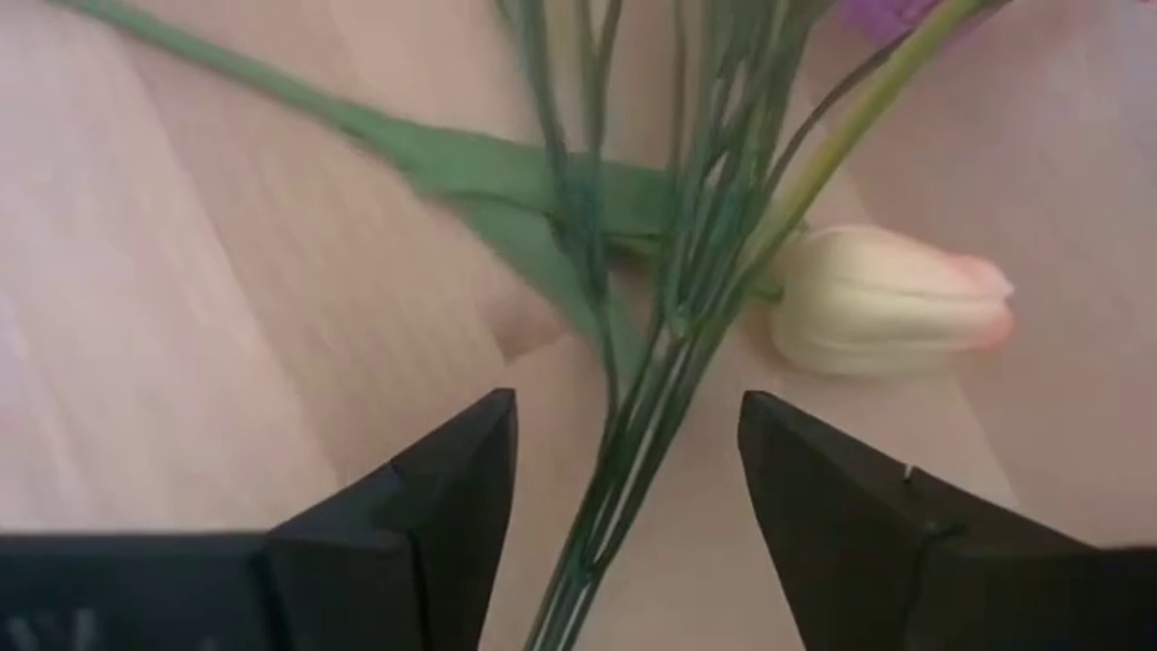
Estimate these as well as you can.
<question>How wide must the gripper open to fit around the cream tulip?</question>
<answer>The width of the cream tulip is 1.2 in.</answer>
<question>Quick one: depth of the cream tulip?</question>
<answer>From the lens, the cream tulip is about 4.6 in away.</answer>
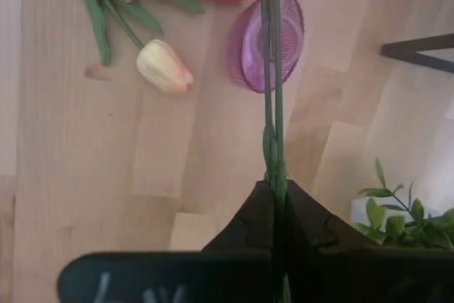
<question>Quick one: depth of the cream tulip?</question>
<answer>From the lens, the cream tulip is about 8.1 in away.</answer>
